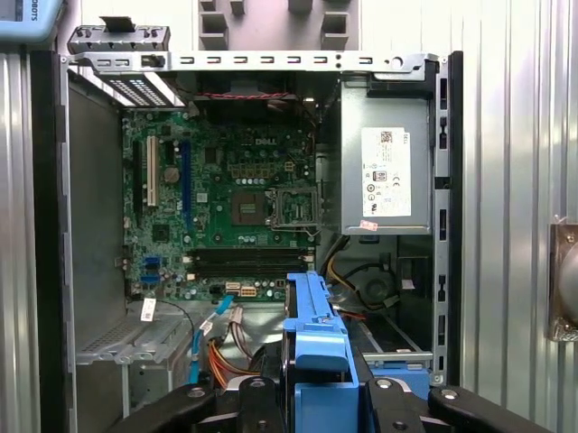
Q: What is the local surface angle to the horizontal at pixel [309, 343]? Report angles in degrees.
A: 72
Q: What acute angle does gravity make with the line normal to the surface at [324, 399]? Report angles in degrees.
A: 10
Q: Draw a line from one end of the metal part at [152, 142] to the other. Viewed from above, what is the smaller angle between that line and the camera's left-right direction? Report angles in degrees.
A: 90
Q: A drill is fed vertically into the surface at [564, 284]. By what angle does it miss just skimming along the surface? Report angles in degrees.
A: 19
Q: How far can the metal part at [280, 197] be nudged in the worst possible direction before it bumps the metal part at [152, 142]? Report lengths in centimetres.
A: 13.3
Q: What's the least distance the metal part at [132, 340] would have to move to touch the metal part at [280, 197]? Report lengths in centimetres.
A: 14.8
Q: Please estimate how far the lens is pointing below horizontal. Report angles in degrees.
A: 87
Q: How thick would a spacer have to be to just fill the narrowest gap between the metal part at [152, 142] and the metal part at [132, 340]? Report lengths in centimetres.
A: 13.1
